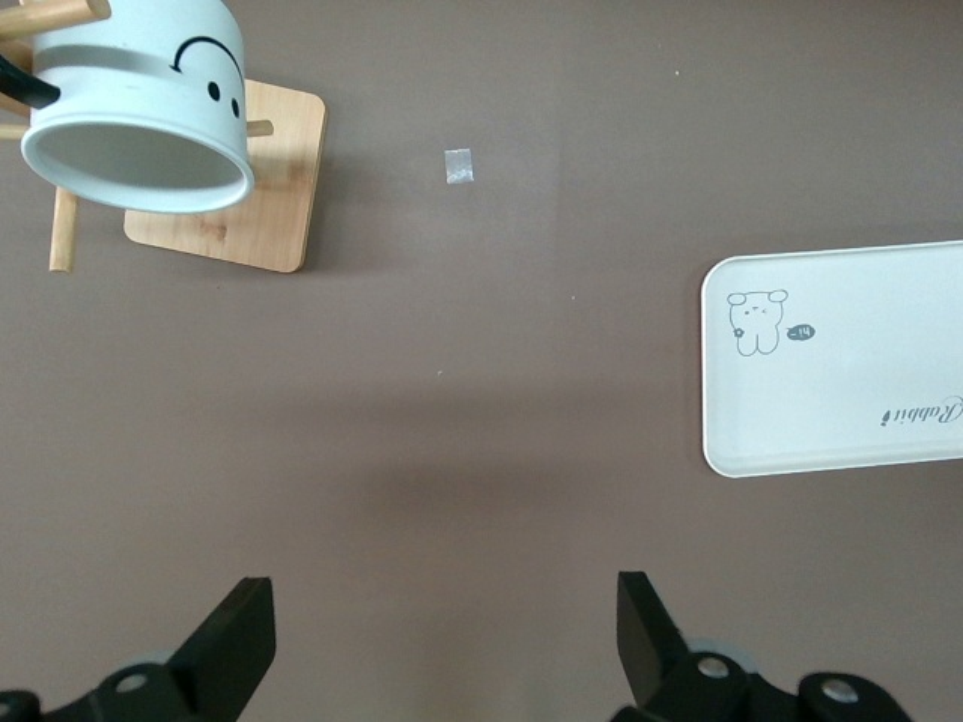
The end effector points straight at the cup at x=136, y=94 after shifting 13.6 cm to the left and 16.9 cm up.
Centering the claw on the wooden peg at x=65, y=206 means moving it 20.8 cm to the left and 13.3 cm up.
Ignoring sideways offset, the small pale scrap at x=459, y=169 is ahead of the fingertips along the gripper's axis by 39.1 cm.
From the wrist cam's viewpoint, getting the tool on the small pale scrap at x=459, y=169 means going up.
